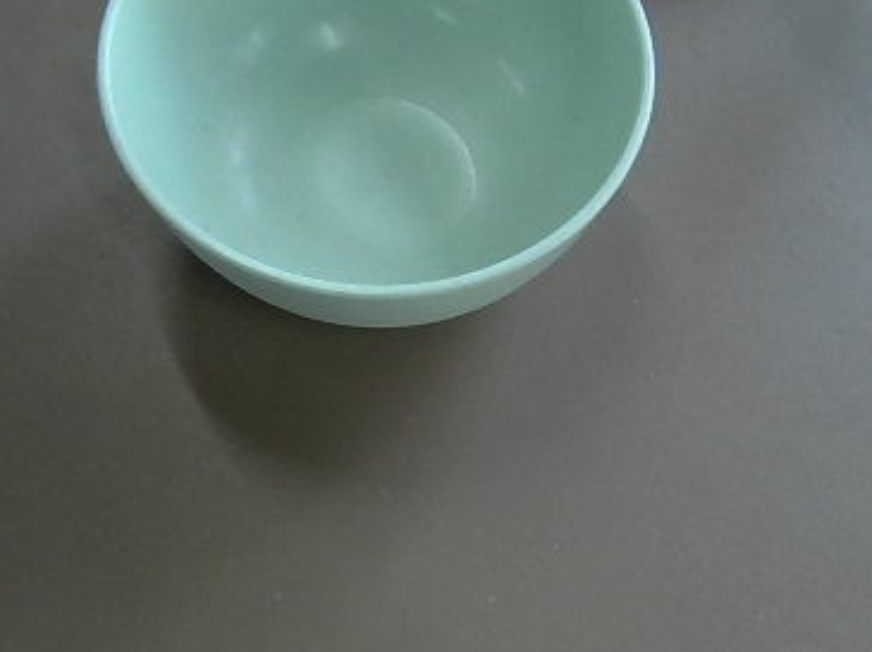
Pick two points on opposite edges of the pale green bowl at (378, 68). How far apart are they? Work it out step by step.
Physical span ~ 13.0 cm
Edges: (101, 94), (651, 94)
Span in pixels = 651 - 101 = 550 px
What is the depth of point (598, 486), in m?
0.291
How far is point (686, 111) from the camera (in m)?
0.334
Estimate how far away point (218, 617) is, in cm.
27.4
